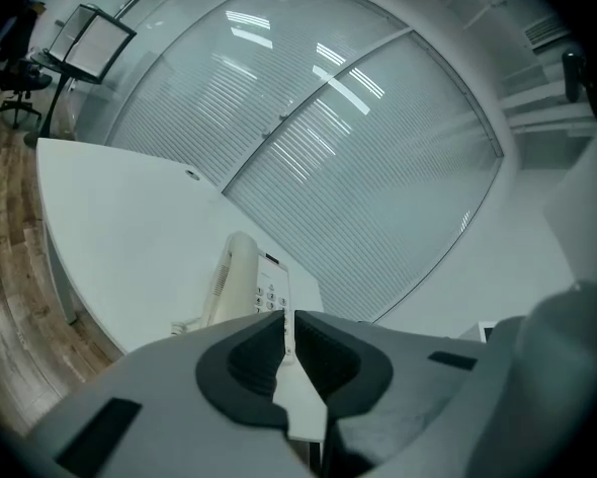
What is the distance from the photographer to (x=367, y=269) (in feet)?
2.529

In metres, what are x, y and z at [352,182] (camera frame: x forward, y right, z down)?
(0.666, 0.253, -0.260)

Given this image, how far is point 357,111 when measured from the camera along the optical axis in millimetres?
578

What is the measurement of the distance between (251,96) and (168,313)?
0.858 meters

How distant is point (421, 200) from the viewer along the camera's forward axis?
68.3 centimetres

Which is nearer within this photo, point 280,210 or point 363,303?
point 280,210

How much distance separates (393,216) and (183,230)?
33.56 inches

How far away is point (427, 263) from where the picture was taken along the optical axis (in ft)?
2.533

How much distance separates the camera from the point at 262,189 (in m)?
0.664

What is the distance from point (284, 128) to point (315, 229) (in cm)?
49.1

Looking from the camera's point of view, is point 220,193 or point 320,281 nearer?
point 220,193

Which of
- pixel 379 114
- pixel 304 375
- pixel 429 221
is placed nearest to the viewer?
pixel 304 375

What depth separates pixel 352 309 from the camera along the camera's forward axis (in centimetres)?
82.6

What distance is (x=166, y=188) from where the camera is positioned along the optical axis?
33.4 centimetres

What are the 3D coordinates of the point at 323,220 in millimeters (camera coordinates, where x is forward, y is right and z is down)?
(706, 116, -88)

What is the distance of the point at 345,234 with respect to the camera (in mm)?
724

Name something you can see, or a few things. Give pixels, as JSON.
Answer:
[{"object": "telephone", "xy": [242, 283]}]

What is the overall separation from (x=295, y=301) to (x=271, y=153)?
61.3 cm
